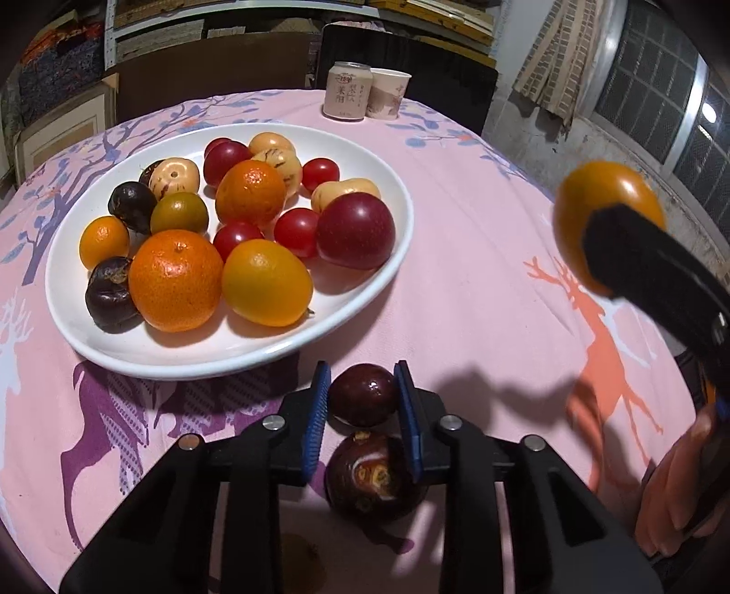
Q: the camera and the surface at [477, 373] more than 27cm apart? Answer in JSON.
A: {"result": false}
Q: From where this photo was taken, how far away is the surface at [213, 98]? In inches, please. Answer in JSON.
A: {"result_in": 13.9}
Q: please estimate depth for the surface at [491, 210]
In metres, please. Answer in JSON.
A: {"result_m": 0.248}
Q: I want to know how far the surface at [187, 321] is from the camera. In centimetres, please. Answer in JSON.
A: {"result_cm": 10.4}
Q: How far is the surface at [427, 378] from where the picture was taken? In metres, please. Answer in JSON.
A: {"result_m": 0.136}
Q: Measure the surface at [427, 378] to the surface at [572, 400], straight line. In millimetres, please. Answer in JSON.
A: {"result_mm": 108}
